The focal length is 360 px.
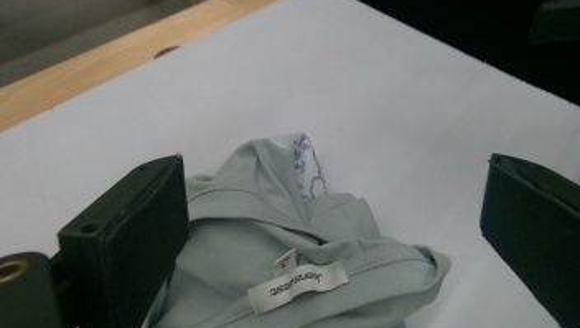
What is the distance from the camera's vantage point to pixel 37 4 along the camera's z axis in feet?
5.16

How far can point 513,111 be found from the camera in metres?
0.38

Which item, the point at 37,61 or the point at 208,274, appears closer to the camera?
the point at 208,274

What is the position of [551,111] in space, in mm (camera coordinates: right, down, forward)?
(286, -58, 381)

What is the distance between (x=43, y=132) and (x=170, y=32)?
223 mm

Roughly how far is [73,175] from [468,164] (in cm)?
35.4

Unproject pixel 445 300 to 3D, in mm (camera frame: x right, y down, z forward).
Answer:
(110, 96, 252)

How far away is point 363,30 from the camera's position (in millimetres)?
467

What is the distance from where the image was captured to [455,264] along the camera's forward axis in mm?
268

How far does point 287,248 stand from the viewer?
0.642 feet

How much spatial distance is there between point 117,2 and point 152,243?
187.9 centimetres

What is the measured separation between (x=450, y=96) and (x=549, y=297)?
35.6cm

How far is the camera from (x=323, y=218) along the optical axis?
228 millimetres

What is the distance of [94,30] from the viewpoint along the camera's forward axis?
1.48m

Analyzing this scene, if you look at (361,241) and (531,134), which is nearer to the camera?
(361,241)

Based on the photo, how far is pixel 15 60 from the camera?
1.34m

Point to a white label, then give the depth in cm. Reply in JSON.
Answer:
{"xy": [299, 285], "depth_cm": 18.5}

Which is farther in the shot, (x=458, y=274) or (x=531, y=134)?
(x=531, y=134)
